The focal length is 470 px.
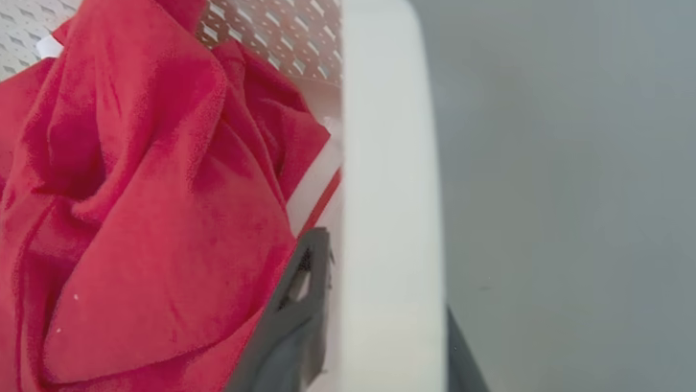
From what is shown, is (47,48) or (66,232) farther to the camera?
(47,48)

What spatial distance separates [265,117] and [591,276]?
0.428 ft

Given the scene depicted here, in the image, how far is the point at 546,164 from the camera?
0.584 feet

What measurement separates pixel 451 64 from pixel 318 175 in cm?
7.6

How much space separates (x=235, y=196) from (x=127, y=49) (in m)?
0.04

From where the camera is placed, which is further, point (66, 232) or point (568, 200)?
point (568, 200)

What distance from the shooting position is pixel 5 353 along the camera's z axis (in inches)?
4.39

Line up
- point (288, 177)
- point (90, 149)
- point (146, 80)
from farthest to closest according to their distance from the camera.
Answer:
point (288, 177) > point (90, 149) > point (146, 80)

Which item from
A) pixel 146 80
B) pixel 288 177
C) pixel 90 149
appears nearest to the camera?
pixel 146 80

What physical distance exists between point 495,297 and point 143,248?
0.13m

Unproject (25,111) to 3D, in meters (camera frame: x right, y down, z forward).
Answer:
(-0.114, -0.030, 0.162)

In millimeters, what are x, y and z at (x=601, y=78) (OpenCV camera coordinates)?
(97, -45, 174)

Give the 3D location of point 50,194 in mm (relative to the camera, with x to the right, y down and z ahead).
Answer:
(-76, 0, 120)

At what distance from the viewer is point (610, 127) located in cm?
17.3

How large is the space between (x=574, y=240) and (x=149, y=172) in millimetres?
148

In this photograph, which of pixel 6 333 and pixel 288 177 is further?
pixel 288 177

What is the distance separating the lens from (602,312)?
0.17 metres

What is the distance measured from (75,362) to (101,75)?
70mm

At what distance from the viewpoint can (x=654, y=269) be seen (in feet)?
0.55

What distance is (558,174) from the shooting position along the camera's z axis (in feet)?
0.58

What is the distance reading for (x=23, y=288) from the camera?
11.0 centimetres

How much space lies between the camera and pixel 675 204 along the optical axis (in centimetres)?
16.6

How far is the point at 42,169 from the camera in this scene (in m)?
0.12
